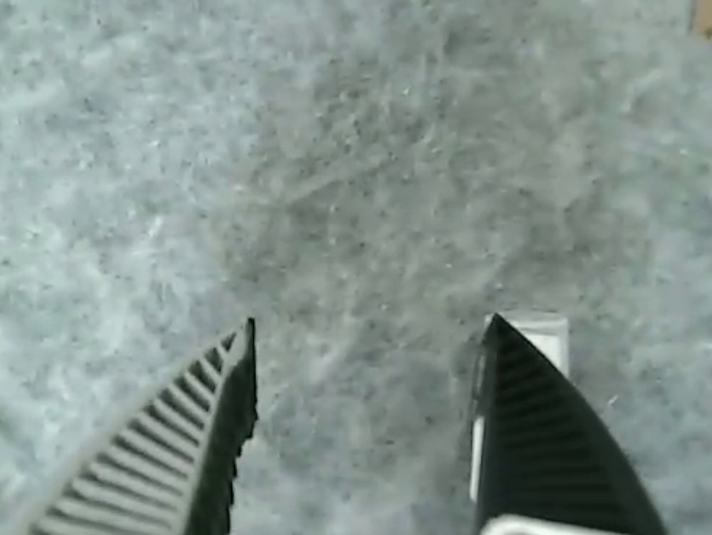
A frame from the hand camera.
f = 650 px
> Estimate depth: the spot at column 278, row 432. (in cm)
14.2
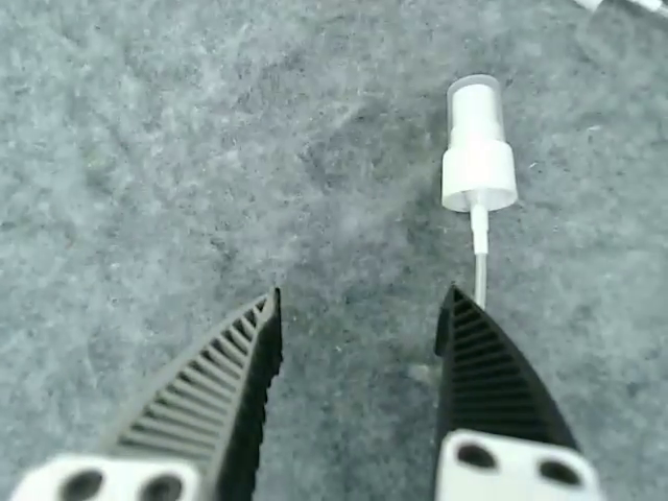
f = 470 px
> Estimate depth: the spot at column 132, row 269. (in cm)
13.9
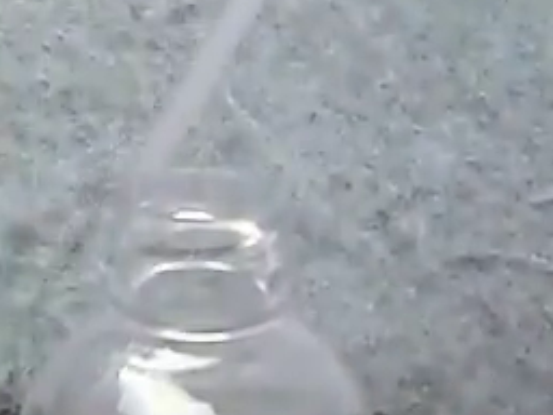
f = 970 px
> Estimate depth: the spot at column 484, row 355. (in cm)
27.0
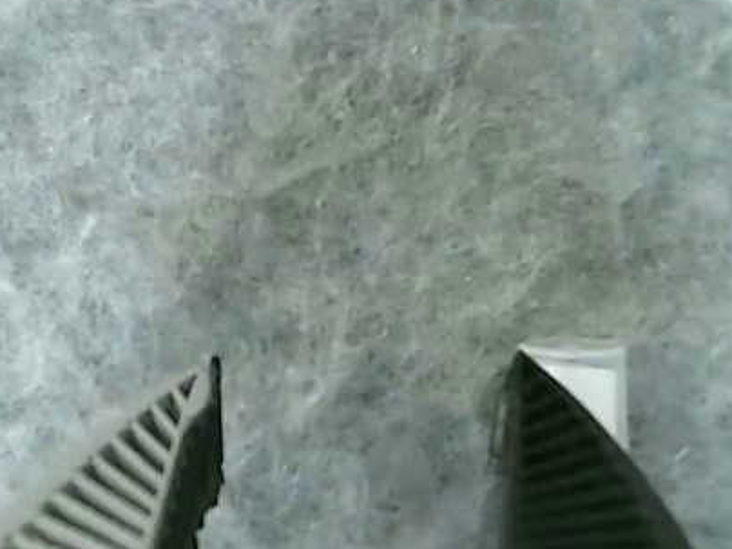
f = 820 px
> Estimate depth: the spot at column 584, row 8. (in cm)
13.2
